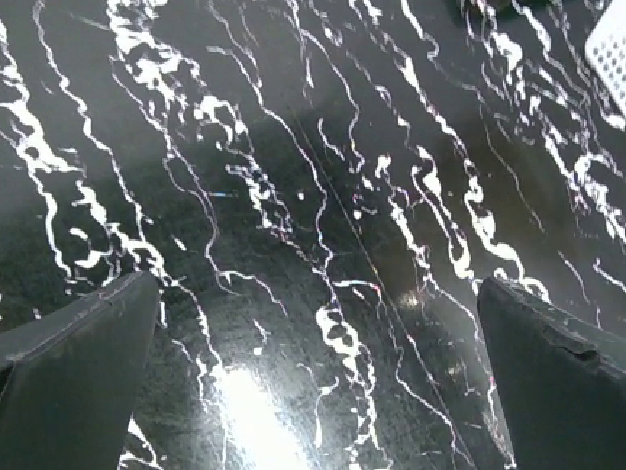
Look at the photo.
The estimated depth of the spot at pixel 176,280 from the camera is 40 cm.
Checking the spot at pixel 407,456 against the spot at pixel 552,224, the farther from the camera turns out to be the spot at pixel 552,224.
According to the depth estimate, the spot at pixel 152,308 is 15 cm from the camera.
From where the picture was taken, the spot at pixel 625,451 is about 8 cm away.
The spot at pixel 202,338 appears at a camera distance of 40 cm.
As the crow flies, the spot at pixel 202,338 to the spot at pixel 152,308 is 26 cm.
